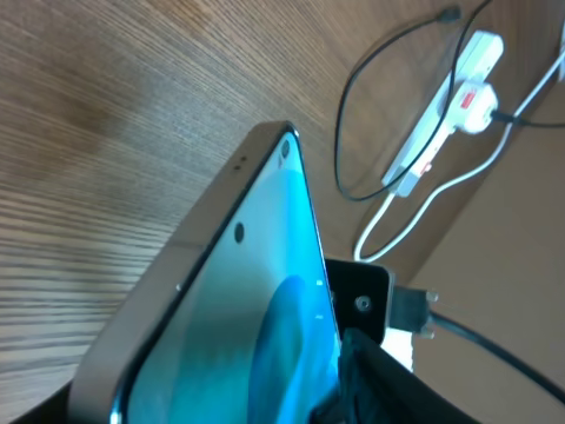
the surface at 7,45 range from camera (centimetres):
16
nearest pick (the surface at 338,95, the surface at 426,218):
surface at 338,95
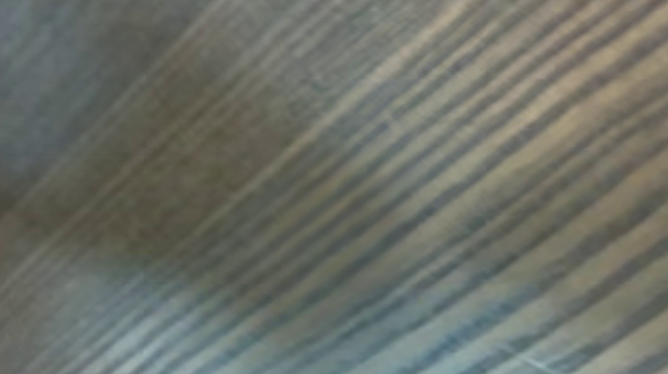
the surface at 146,278 range from camera (centimetres):
18
nearest pick (the surface at 138,191, the surface at 538,340):
surface at 538,340
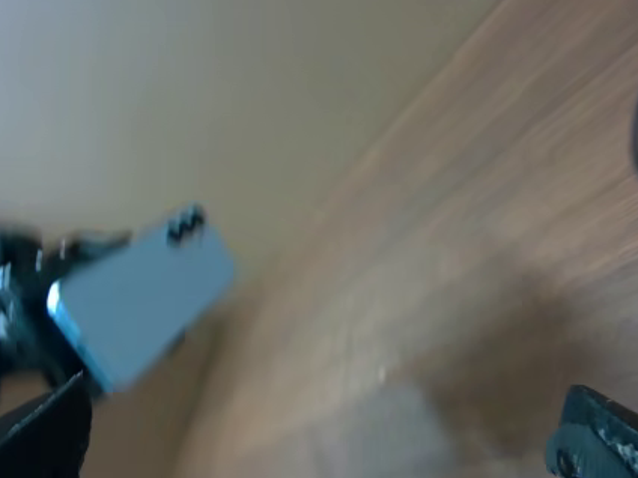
the surface at 471,435 range from camera (centimetres):
29
nearest pick (the surface at 613,30, the surface at 255,423):
surface at 613,30
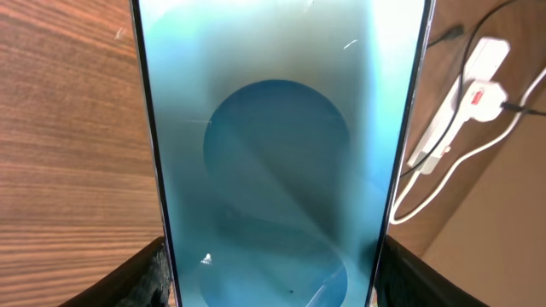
the surface at 519,265 range from camera (centimetres):
63
nearest pick (the surface at 86,20, the surface at 227,228):
surface at 227,228
